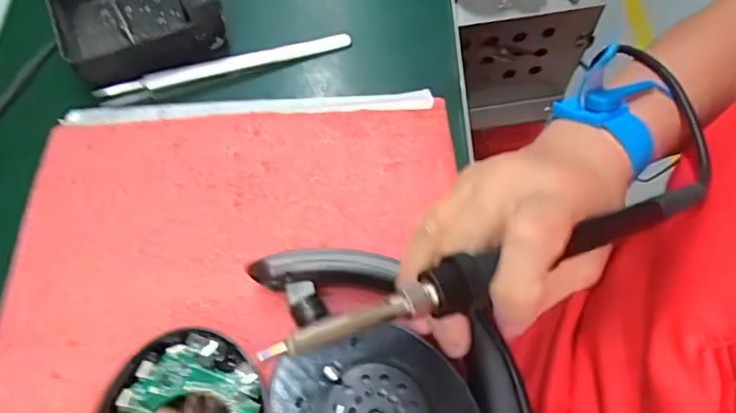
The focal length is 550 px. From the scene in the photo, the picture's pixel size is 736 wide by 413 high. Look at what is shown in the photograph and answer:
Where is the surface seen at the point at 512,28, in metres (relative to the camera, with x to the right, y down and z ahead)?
(0.154, -0.189, 0.583)

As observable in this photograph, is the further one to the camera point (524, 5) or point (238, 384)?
point (524, 5)

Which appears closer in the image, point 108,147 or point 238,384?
point 238,384

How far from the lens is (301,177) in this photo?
0.962ft

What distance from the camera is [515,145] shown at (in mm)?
701

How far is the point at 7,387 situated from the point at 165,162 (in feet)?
0.43

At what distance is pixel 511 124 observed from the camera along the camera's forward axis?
0.70 meters

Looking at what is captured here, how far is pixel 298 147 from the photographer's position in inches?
11.82

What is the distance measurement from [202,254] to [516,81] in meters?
0.50

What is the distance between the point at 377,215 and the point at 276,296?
0.215 feet

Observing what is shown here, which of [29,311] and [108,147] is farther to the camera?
[108,147]

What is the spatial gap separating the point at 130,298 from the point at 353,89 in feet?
0.56

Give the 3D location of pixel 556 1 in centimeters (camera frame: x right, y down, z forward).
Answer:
(20.2, -21.9, 58.6)

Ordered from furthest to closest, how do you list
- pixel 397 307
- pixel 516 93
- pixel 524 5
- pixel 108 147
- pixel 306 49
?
pixel 516 93 → pixel 524 5 → pixel 306 49 → pixel 108 147 → pixel 397 307

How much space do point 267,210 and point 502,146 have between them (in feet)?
1.57

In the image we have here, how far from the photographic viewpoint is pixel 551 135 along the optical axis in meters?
0.28

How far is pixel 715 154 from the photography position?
0.865 ft

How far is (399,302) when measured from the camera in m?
0.19

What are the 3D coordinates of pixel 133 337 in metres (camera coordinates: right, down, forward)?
(-0.111, 0.062, 0.258)

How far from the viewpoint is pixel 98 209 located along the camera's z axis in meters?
0.28

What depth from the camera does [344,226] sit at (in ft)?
0.93

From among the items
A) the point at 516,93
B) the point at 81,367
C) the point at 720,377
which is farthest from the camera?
the point at 516,93
